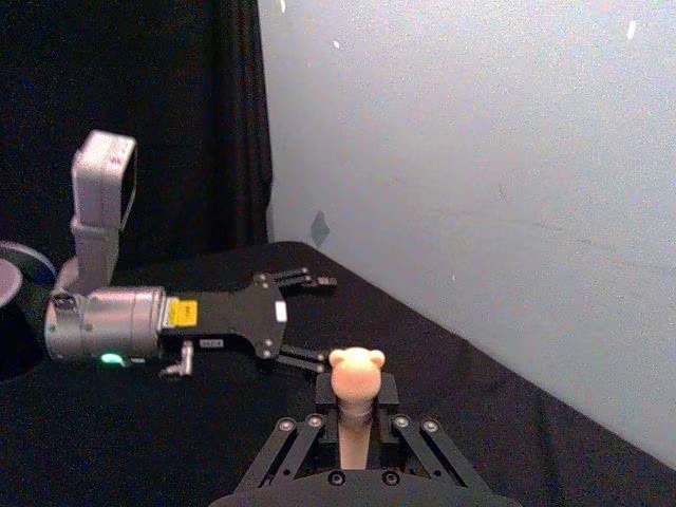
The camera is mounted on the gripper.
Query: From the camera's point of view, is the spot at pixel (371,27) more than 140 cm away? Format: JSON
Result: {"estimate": false}
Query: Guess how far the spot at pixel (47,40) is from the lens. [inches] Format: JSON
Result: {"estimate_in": 27.5}
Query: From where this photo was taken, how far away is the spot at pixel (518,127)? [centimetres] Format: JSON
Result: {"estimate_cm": 43.4}
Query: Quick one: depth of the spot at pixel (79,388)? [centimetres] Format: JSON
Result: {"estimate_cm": 43.1}
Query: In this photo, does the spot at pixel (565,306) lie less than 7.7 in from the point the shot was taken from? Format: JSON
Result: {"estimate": false}
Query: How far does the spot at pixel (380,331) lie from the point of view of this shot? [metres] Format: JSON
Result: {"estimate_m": 0.558}
